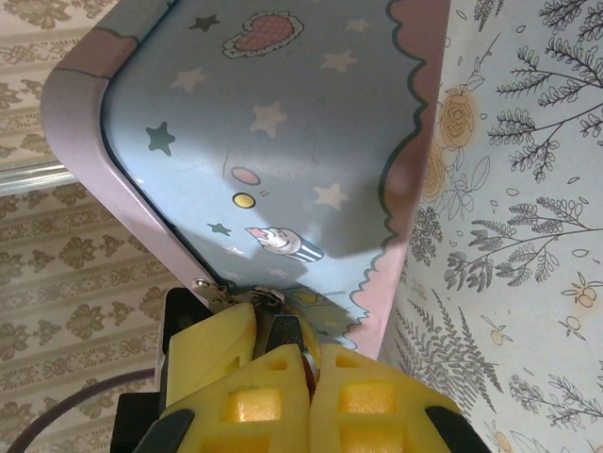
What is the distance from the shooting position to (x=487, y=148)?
0.168 metres

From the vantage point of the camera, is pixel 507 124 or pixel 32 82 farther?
pixel 32 82

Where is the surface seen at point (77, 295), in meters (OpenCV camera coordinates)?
(-0.443, 0.137, 0.715)

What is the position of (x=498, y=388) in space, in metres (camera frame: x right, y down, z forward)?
(0.108, 0.090, 0.201)

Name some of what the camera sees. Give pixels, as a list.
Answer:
- pastel cartoon tin [283, 142]
- padlock [268, 297]

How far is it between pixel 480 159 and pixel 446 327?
119 millimetres

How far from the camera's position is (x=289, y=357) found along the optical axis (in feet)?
0.274

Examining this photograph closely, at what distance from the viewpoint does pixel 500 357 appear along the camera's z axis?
0.638 feet

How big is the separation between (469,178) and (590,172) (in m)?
0.062

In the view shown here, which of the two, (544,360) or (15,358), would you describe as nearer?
(544,360)

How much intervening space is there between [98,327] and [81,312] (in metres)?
0.046

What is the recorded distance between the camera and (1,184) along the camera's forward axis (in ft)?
2.390

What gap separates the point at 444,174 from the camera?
205 millimetres

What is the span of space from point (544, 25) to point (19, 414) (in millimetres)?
878

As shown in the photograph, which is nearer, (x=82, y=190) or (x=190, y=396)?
(x=190, y=396)

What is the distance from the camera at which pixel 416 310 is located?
0.274 meters

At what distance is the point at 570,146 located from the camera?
130 millimetres

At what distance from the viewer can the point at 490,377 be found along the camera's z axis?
0.678 ft
